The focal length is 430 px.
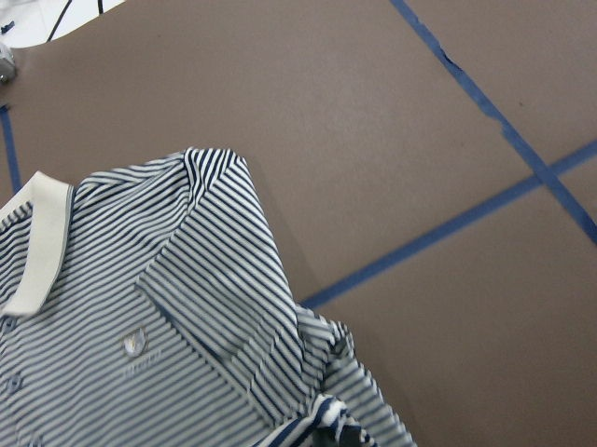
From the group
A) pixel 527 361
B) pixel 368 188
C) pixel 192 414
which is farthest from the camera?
pixel 368 188

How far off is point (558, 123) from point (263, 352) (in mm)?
274

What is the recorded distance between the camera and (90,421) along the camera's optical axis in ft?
1.028

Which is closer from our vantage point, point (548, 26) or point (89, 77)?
point (548, 26)

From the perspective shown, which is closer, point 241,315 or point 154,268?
point 241,315

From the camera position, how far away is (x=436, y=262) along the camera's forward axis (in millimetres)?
303

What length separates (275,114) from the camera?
381 mm

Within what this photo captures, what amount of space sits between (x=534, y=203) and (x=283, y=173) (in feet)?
0.620

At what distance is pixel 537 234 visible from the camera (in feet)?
0.966

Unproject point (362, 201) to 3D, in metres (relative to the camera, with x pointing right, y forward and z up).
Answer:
(0.048, 0.332, 0.016)

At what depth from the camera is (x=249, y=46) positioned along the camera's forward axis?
1.368 feet

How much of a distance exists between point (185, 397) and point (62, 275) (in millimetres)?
155

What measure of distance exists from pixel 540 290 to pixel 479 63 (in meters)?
0.189

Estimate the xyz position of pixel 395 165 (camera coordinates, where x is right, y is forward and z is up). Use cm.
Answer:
(7.5, 33.8, 4.5)

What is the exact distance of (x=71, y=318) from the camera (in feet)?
1.142

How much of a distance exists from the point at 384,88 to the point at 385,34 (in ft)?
0.190

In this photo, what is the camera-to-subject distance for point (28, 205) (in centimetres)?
39.4

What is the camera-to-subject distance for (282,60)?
0.402 meters

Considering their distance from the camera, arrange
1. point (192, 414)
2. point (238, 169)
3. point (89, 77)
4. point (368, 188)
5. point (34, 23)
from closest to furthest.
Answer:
point (192, 414), point (368, 188), point (238, 169), point (89, 77), point (34, 23)

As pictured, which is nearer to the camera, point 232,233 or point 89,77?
point 232,233

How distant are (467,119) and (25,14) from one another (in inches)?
28.57

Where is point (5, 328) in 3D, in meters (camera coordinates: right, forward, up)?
(-0.245, 0.357, -0.088)

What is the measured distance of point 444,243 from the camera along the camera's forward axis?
1.004 ft
